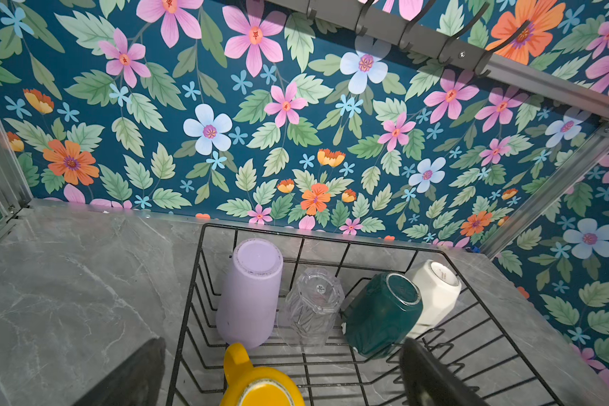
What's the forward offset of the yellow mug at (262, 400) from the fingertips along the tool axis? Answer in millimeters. Approx. 57 millimeters
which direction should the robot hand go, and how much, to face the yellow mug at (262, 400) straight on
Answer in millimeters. Left: 16 millimeters, then down: 138 millimeters
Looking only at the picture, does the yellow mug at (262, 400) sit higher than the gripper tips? No
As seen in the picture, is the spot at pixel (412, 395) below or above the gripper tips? Below
